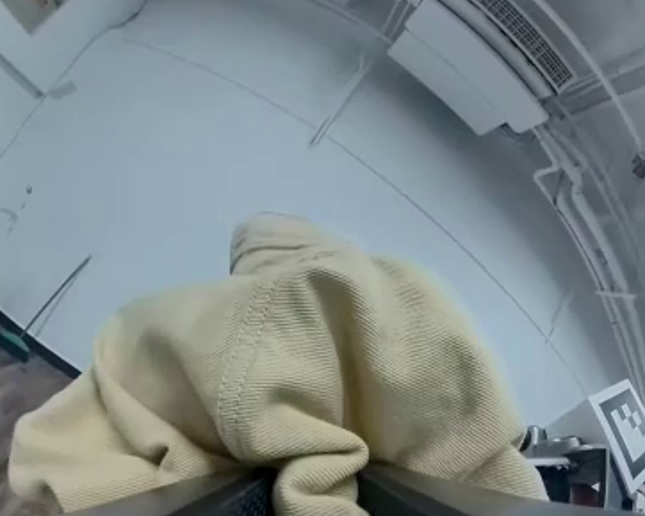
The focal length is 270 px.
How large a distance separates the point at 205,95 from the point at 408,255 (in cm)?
164.9

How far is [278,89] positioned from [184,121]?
0.618 metres

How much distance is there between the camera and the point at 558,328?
7.029 feet

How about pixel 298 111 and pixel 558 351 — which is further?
pixel 558 351

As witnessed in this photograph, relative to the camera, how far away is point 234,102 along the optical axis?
163.2 centimetres

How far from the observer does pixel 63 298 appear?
1.237 m

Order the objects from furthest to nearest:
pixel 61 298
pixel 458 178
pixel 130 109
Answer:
pixel 458 178 > pixel 130 109 > pixel 61 298

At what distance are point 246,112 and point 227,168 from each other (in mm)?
394

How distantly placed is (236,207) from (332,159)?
665 millimetres

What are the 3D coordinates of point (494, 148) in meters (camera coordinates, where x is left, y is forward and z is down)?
(-1.411, 2.104, -0.983)

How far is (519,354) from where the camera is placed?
196.9 centimetres

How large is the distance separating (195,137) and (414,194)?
4.675 ft

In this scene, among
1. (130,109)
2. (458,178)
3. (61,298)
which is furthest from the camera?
(458,178)

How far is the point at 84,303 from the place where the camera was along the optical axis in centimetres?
126.9

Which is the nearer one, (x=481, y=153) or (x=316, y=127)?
(x=316, y=127)

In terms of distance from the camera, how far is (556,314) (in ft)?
7.045

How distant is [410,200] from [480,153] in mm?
843

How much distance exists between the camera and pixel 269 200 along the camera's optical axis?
1607 millimetres

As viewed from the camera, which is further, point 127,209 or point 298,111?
point 298,111

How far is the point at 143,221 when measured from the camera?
55.69 inches

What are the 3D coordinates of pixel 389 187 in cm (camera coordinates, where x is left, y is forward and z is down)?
(-43.5, 181.2, -47.3)

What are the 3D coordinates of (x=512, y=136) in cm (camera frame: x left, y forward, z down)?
(-129.9, 170.6, -92.2)

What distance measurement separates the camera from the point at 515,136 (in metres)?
1.692
